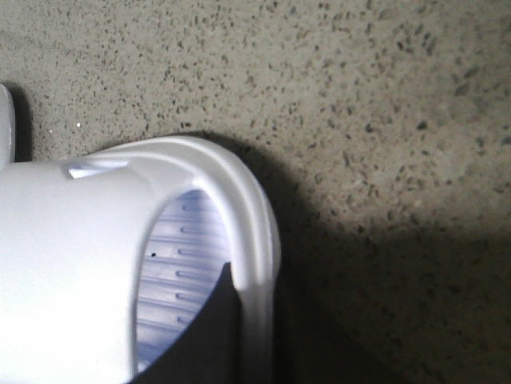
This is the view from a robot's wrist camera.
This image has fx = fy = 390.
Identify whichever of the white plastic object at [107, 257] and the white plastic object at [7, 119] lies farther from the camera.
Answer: white plastic object at [7, 119]
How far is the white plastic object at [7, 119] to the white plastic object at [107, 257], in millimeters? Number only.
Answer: 173
